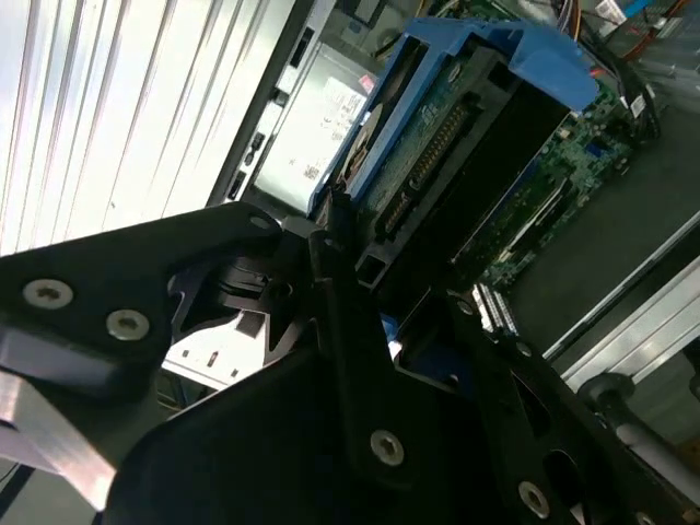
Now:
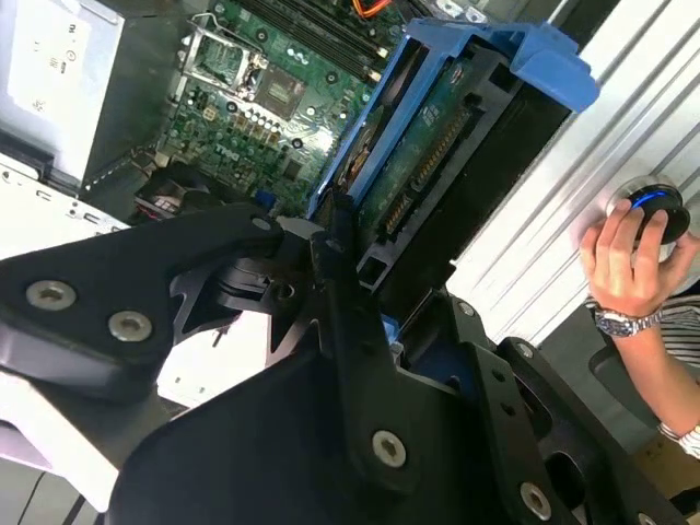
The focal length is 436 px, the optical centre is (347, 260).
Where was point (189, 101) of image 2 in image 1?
hidden
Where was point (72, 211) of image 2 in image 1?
hidden
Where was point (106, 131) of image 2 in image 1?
hidden
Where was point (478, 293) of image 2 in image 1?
hidden
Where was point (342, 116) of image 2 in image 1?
hidden
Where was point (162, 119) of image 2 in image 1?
hidden
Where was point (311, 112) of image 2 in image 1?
hidden
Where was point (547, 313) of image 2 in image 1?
[669, 340]
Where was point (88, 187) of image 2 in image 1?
hidden
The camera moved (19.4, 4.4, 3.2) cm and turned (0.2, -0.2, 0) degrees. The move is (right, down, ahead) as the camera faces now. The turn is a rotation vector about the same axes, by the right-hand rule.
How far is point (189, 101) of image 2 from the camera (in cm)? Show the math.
Same point in image 1: hidden, so can't triangulate
Depth ≈ 42.8 cm
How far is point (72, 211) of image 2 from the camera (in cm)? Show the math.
Same point in image 1: hidden, so can't triangulate
Depth ≈ 33.5 cm
